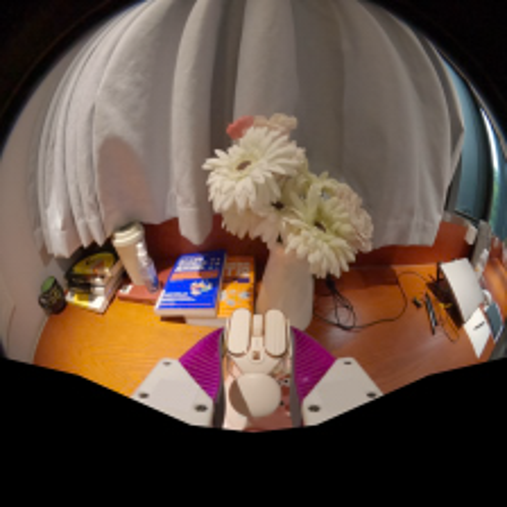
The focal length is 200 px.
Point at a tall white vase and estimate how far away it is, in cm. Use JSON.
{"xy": [288, 281], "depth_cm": 32.9}
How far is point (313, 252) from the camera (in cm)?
20.3
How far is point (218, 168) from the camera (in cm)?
22.2
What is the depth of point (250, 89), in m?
0.248
